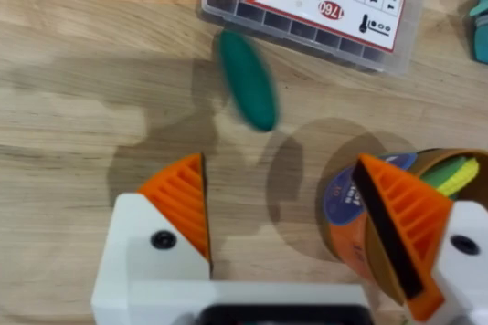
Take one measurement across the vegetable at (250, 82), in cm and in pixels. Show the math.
Physical size ~ 9.2 cm
Endpoints: (228, 29), (270, 130)
Apparent size = sqrt((270 - 228)**2 + (130 - 29)**2) = 109 px
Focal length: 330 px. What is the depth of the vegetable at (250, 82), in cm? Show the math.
Distance from the camera = focal length * physical size / apparent size = 330 * 9.2 / 109 = 27.9 cm
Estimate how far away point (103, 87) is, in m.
0.275
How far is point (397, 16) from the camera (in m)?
0.302
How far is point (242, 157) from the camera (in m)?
0.310
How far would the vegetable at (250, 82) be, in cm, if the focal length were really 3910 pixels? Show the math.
Distance from the camera = focal length * physical size / apparent size = 3910 * 9.2 / 109 = 330.0 cm
